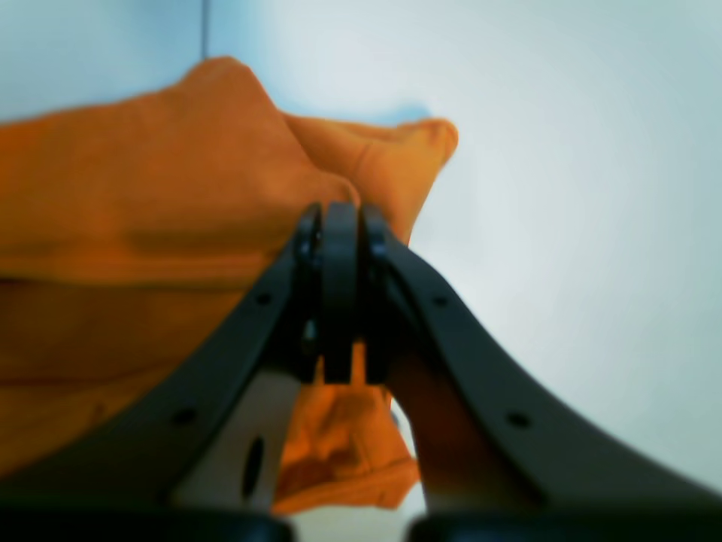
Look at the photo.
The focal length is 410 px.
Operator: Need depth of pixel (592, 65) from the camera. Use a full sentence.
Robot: In camera coordinates, pixel (592, 65) has a depth of 179 mm.
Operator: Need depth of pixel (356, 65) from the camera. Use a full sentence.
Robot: In camera coordinates, pixel (356, 65) has a depth of 167 mm.
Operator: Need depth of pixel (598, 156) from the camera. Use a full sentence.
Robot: In camera coordinates, pixel (598, 156) has a depth of 186 mm.
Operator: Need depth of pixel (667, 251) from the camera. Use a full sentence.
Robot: In camera coordinates, pixel (667, 251) has a depth of 199 mm.
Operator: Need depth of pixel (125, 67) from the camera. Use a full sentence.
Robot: In camera coordinates, pixel (125, 67) has a depth of 157 mm.
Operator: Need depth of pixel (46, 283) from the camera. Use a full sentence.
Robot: In camera coordinates, pixel (46, 283) has a depth of 145 mm.
